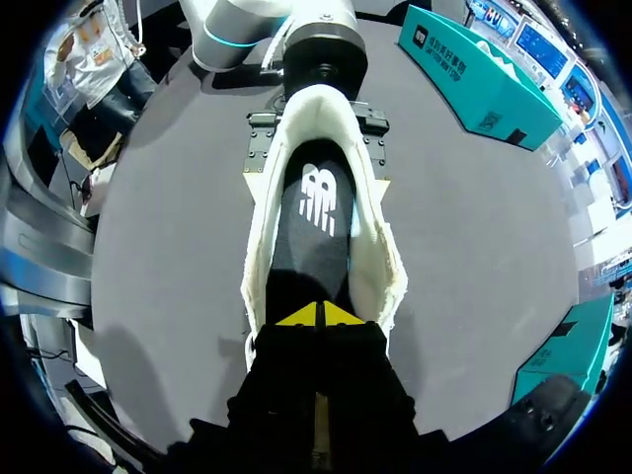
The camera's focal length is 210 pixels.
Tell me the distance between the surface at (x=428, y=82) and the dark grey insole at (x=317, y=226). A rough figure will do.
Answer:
16 inches
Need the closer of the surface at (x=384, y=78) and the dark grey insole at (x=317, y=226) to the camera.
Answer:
the dark grey insole at (x=317, y=226)
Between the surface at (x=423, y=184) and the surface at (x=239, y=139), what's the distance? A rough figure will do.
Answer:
9 inches
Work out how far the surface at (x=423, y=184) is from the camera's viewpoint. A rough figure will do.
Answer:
9 inches
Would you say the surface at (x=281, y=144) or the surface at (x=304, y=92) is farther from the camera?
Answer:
the surface at (x=281, y=144)
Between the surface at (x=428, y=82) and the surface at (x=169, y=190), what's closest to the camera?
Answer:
the surface at (x=169, y=190)
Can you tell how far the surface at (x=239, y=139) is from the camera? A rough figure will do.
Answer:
9 inches
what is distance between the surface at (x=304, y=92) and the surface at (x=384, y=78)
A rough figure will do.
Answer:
12 inches
